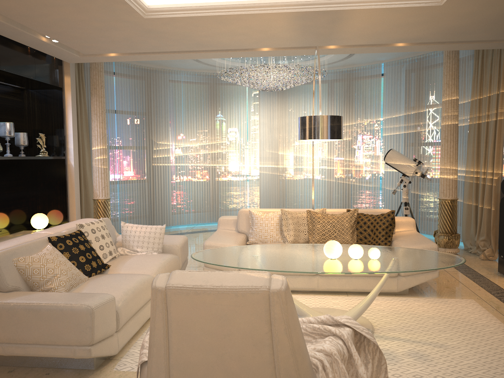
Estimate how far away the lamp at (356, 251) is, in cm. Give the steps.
Opposite edges: (347, 251), (363, 251)
True size ≈ 12.2 cm
Apparent size = 363 − 347 = 16 px
Focal length ≈ 440 px
Distance from the camera = focal length × true size ÷ apparent size = 440 × 12.2 ÷ 16 = 335.5 cm
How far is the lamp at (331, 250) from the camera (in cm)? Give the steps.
Opposite edges: (323, 249), (342, 249)
True size ≈ 15.0 cm
Apparent size = 342 − 323 = 19 px
Distance from the camera = focal length × true size ÷ apparent size = 440 × 15.0 ÷ 19 = 347.4 cm
